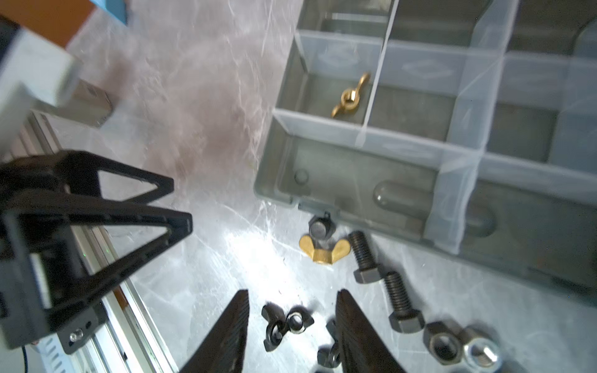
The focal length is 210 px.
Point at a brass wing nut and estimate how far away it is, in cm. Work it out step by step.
Position in the image: (324, 257)
Endpoints: (300, 247), (349, 253)
Size in the image = √((349 − 300)² + (253 − 247)²) = 49 px
Physical size ≈ 4.7 cm
Distance = focal length × physical size ÷ size in the image = 210 × 4.7 ÷ 49 = 20.1 cm
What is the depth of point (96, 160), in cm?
18.4
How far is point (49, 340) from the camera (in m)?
0.285
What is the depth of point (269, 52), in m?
0.240
